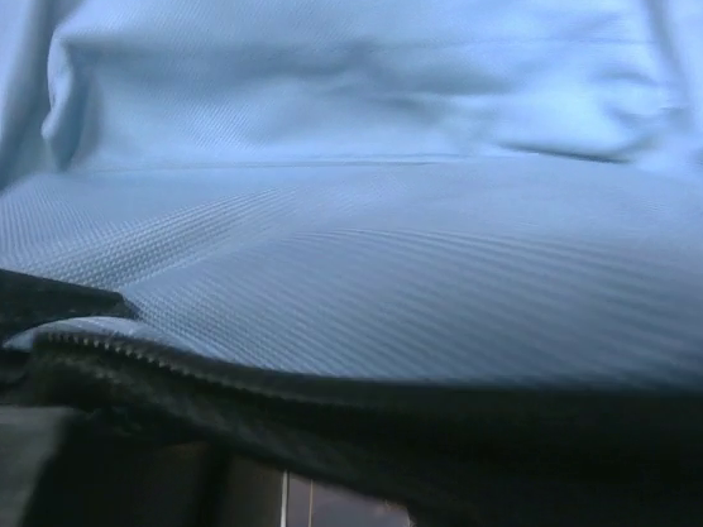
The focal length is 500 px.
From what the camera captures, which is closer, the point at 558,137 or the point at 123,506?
the point at 123,506

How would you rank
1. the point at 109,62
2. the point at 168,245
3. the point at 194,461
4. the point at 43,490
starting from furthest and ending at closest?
the point at 109,62 → the point at 168,245 → the point at 194,461 → the point at 43,490

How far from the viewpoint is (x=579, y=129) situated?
0.185 metres

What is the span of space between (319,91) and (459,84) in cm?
5.2

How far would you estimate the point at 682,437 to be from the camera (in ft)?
0.107

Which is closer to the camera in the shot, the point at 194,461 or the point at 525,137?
the point at 194,461

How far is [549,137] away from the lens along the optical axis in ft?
0.600

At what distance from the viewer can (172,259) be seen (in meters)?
0.098

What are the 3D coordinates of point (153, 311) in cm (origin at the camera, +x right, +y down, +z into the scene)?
(-3.2, 0.8, 8.1)

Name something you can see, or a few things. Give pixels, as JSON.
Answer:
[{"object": "black zip", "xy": [159, 360]}]

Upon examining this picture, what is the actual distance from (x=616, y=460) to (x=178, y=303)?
6.6 centimetres

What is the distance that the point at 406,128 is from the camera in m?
0.183

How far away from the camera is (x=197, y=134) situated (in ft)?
0.581

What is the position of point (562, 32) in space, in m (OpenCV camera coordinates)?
(0.079, -0.087, 0.188)

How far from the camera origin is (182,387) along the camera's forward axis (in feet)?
0.201

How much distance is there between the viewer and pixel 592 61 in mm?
189

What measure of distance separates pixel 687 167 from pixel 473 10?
0.097 meters

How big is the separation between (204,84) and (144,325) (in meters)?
0.126
